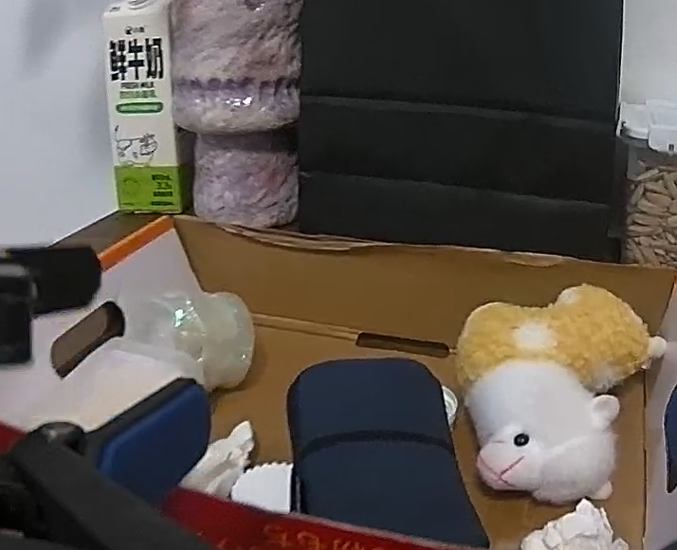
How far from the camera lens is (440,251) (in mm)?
409

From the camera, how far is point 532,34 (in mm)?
473

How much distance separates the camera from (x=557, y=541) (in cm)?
25.6

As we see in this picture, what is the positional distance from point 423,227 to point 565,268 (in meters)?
0.19

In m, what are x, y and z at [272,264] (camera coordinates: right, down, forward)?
(-0.043, -0.007, 0.457)

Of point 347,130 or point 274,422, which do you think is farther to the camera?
point 347,130

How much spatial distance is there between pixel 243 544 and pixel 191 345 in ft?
0.52

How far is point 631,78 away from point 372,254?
1.014 ft

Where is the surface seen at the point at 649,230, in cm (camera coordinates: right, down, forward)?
(23.5, -3.2, 49.9)

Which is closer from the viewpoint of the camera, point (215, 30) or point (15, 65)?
point (215, 30)

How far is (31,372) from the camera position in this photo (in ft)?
1.12

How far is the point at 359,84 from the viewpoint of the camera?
54.5 cm

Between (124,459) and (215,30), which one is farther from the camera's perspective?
(215,30)

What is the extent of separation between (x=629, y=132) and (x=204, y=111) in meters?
0.35

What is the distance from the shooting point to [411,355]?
0.43 metres

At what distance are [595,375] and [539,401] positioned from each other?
0.178ft

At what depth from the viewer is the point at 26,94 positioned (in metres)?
0.86

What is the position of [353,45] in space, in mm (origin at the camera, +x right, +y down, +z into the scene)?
(9, -179, 536)

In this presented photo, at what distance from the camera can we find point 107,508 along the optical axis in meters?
0.07

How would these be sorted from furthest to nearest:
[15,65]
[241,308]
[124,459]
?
[15,65]
[241,308]
[124,459]

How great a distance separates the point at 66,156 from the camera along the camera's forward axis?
86.5cm

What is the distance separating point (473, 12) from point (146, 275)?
0.975ft

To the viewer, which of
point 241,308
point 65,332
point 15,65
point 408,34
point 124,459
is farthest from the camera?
point 15,65
